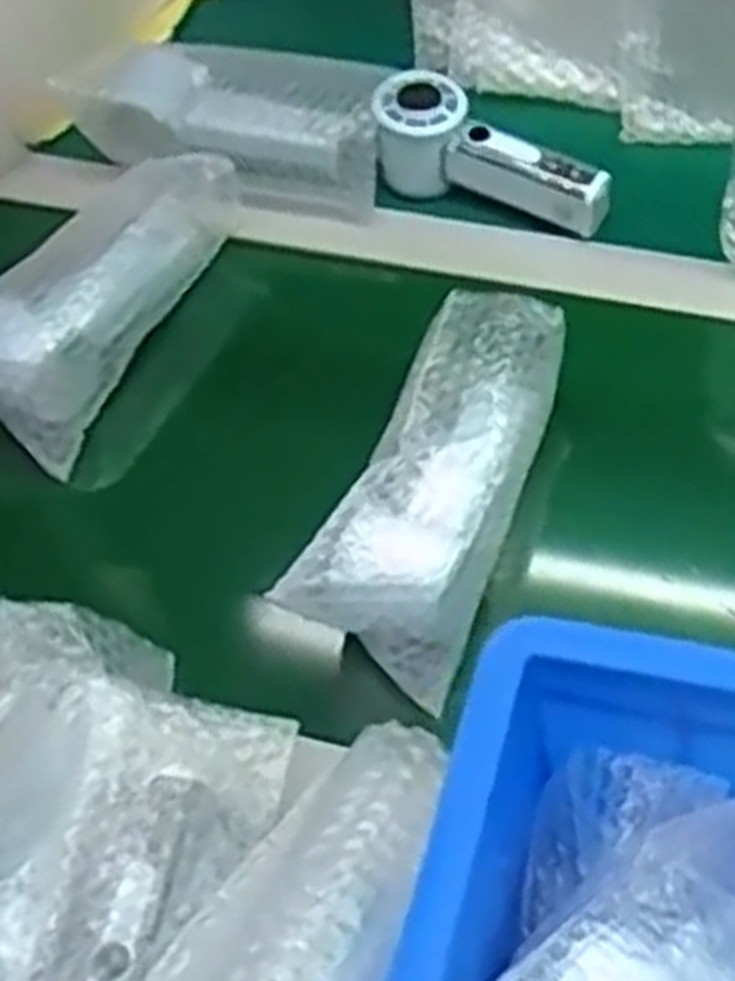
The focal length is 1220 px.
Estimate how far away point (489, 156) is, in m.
0.742
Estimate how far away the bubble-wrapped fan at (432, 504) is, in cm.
62.0
